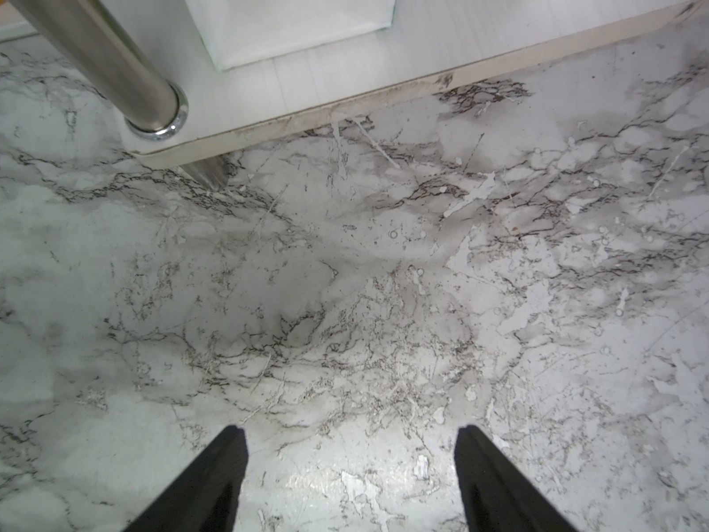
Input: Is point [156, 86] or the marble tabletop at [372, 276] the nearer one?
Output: Point [156, 86]
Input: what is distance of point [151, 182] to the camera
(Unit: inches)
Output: 8.0 in
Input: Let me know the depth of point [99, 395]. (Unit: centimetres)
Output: 18.4 cm
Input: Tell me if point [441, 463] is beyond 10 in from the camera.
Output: No
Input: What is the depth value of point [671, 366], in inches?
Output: 8.1 in
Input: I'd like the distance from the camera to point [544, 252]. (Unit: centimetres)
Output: 21.0 cm
